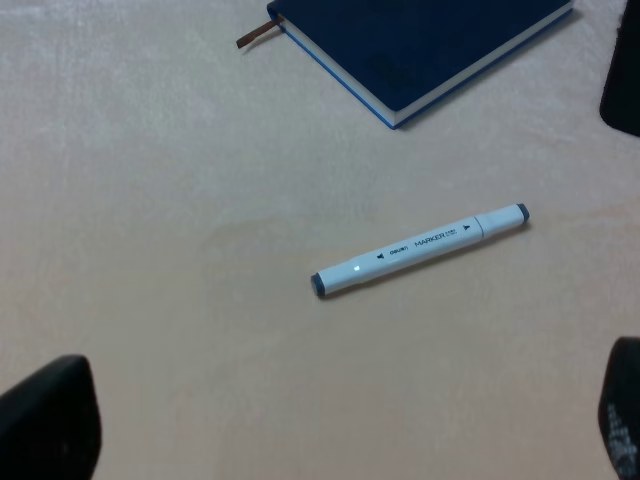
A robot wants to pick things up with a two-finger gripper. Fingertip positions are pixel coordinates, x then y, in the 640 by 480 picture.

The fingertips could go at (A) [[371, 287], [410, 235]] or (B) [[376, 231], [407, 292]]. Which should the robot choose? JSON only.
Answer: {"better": "B", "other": "slips"}

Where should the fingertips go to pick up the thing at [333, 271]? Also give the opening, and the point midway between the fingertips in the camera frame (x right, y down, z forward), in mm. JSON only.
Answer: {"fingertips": [[409, 226], [436, 274]], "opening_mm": 37, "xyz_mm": [66, 9, 386]}

